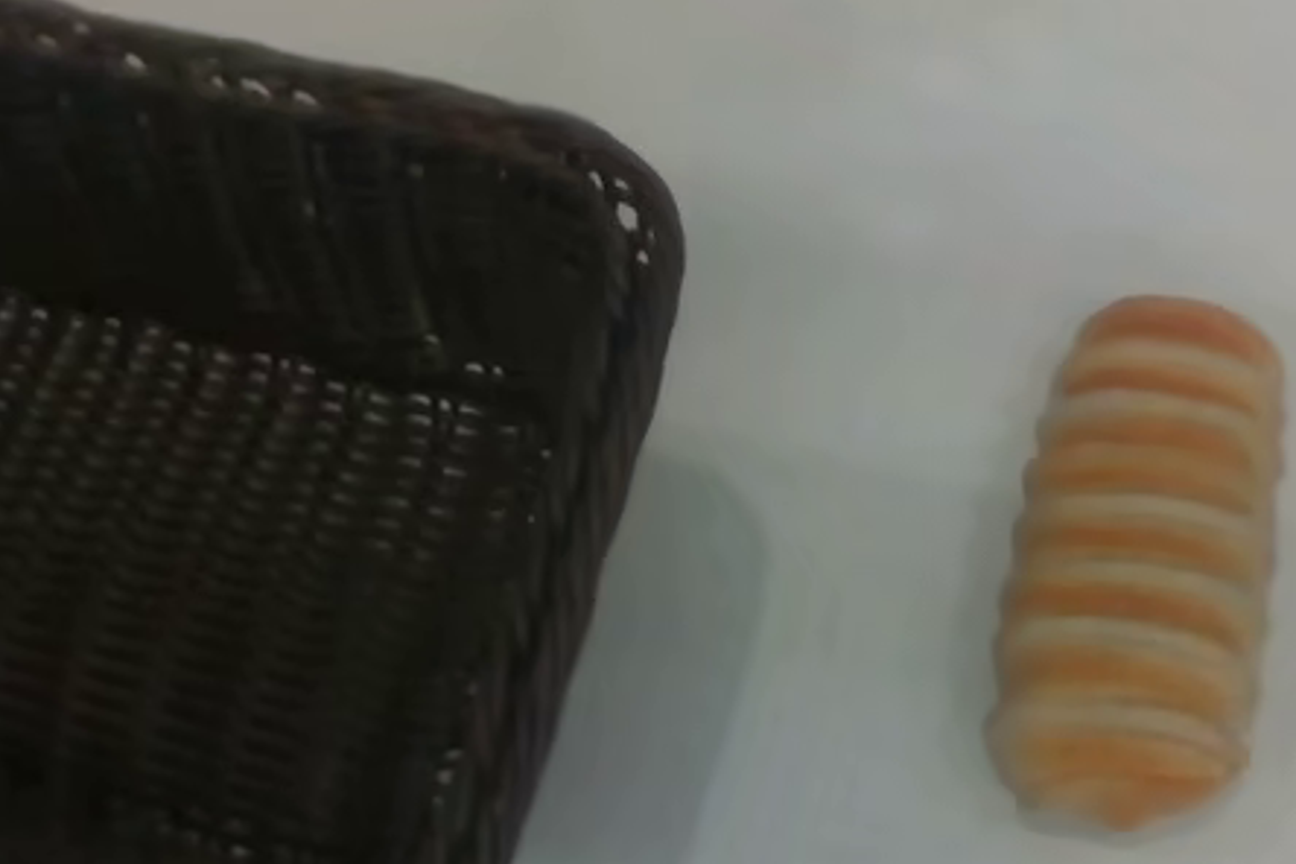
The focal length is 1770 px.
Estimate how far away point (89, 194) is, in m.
0.48
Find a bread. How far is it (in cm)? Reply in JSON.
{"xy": [1134, 602], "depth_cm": 43.1}
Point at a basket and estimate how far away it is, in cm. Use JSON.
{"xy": [205, 378], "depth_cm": 51.4}
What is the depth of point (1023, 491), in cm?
49.2
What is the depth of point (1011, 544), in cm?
48.5
